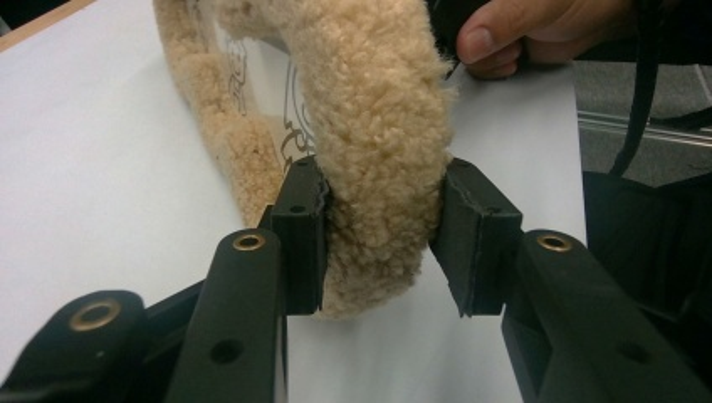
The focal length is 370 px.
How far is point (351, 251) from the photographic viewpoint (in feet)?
0.327

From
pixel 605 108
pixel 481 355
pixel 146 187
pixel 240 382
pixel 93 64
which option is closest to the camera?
pixel 240 382

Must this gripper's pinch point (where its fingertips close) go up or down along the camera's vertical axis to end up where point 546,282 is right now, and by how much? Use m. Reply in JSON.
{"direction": "down", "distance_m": 0.019}

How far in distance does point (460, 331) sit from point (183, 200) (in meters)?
0.162

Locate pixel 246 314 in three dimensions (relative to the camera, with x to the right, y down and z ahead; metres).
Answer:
(-0.018, 0.018, 0.058)

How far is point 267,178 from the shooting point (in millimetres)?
184

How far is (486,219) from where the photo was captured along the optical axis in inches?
3.10

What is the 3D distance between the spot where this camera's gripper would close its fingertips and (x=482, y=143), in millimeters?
135

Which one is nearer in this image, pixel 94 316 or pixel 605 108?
pixel 94 316

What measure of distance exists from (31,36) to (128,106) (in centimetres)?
21.8

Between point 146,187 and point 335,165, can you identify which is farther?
point 146,187

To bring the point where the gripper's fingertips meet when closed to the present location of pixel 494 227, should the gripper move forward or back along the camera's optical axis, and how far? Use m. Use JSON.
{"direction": "back", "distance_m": 0.028}

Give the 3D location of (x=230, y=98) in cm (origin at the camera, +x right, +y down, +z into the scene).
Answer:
(-7.3, -6.1, 21.3)

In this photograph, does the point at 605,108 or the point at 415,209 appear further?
the point at 605,108

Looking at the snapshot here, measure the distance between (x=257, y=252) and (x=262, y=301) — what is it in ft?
0.049

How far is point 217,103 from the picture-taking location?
21.6 centimetres

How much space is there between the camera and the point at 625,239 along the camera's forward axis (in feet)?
0.920

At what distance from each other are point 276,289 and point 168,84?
0.951ft

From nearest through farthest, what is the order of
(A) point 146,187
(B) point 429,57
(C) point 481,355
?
1. (B) point 429,57
2. (C) point 481,355
3. (A) point 146,187

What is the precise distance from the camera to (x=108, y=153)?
0.793 ft

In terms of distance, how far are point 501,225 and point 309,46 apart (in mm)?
61

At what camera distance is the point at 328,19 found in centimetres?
8.4

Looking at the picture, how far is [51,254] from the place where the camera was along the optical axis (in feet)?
0.621

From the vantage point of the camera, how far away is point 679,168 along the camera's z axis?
916mm

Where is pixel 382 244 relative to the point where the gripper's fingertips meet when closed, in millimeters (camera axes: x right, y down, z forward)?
(2, 16, -10)

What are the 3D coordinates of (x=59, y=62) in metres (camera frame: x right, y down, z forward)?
(-0.274, -0.128, 0.334)

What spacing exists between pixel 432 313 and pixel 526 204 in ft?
0.260
